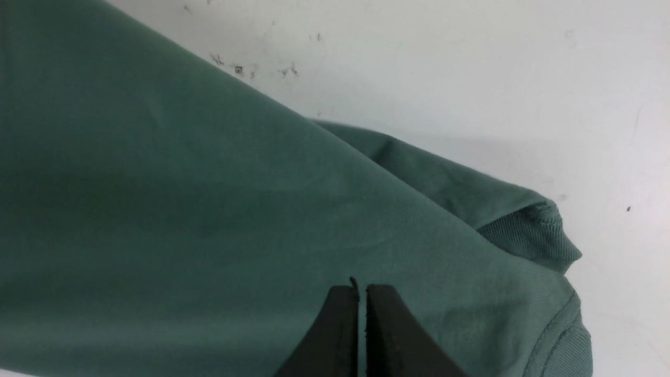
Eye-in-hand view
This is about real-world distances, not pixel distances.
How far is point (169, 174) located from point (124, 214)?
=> 2.9 cm
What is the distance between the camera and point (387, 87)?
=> 19.8 cm
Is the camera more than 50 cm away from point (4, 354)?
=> No
